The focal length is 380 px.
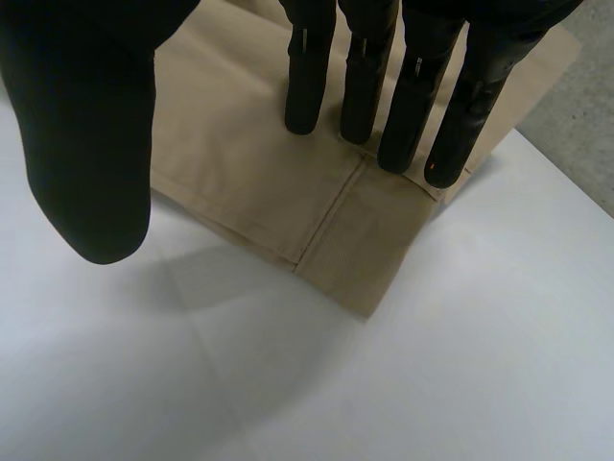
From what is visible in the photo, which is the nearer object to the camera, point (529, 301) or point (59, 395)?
point (59, 395)

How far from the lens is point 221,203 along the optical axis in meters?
0.270

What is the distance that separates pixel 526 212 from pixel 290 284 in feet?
0.917

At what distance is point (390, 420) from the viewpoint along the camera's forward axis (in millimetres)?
242

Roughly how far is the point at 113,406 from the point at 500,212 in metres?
0.368

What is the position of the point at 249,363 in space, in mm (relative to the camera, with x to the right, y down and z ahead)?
(-33, 85, 235)

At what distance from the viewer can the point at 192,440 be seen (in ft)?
0.672

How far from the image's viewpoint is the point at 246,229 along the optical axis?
0.271 m

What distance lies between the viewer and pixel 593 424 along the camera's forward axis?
0.912 feet

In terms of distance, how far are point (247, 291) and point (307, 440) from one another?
9.9 centimetres

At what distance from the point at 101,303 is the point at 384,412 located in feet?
0.625

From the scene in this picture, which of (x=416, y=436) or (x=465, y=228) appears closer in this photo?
(x=416, y=436)

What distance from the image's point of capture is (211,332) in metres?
0.238

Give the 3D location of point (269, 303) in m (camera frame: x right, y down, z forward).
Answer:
(-0.024, 0.052, 0.260)

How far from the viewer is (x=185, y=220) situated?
274mm

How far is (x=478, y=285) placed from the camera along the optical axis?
321mm

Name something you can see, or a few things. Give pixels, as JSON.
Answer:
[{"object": "shorts", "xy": [288, 173]}]

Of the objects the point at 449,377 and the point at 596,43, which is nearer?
the point at 449,377
